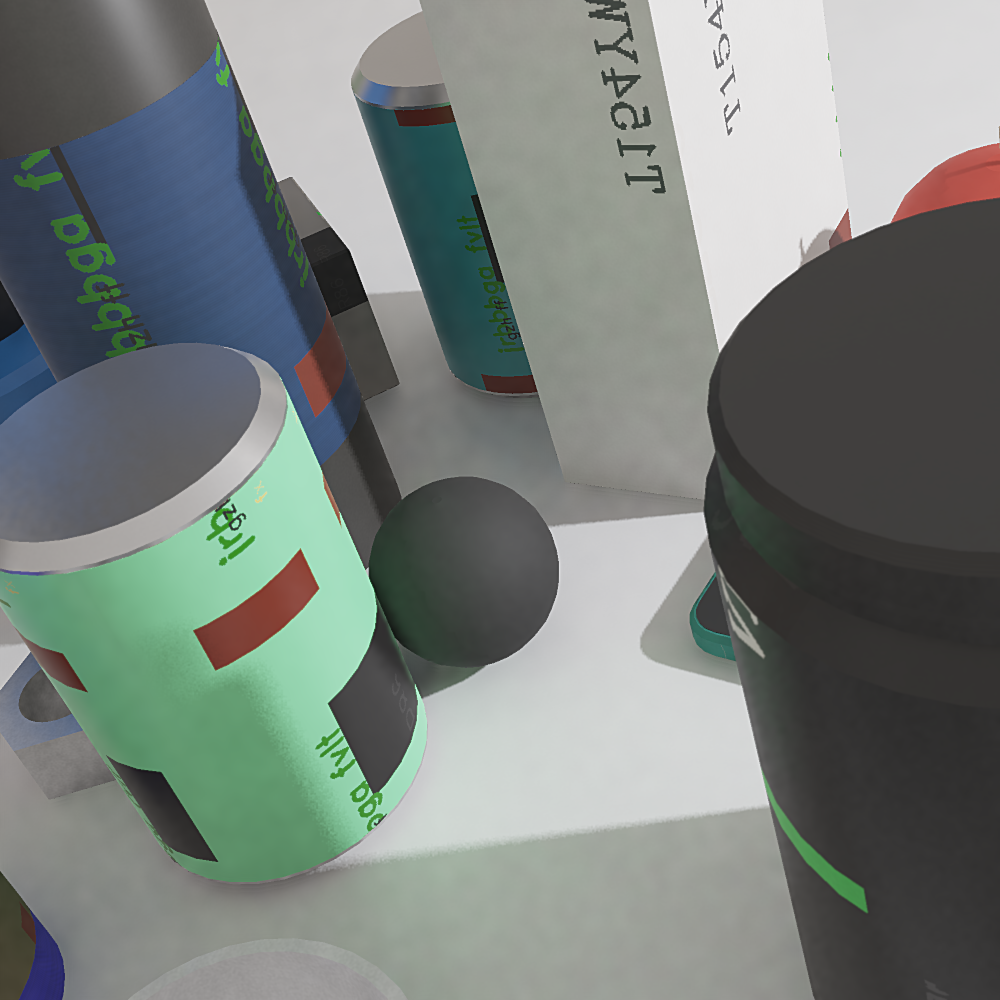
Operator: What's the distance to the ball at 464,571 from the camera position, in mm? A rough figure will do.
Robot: It's 343mm away.
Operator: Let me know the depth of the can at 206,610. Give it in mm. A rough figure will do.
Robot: Estimated at 283mm.
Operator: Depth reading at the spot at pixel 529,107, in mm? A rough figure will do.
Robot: The camera is 339mm from the spot at pixel 529,107.
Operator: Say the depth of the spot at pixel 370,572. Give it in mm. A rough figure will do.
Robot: Approximately 360mm.
